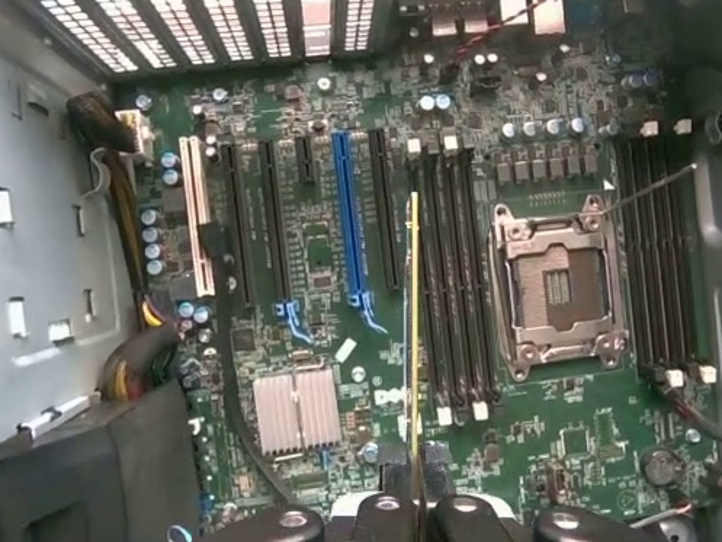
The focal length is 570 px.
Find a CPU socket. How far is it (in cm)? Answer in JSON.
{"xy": [554, 265], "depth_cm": 33.1}
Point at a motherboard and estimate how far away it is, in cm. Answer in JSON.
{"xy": [512, 131], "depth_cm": 32.5}
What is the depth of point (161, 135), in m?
0.316
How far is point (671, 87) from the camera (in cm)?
33.9
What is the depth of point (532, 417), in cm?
33.4
